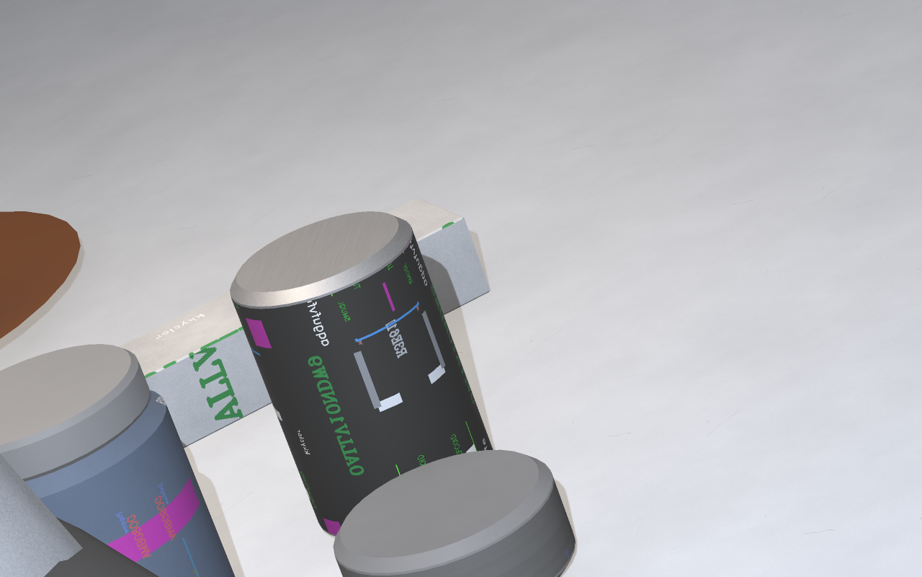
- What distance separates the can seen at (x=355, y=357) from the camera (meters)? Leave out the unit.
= 1.41
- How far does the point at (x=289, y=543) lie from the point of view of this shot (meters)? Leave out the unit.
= 1.47
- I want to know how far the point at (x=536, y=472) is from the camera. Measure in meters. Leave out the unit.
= 1.37
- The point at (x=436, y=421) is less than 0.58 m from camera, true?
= No.
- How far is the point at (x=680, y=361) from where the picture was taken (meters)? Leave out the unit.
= 1.51
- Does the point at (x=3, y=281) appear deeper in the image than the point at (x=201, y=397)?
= Yes.
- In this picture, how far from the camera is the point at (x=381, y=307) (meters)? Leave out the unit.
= 1.41
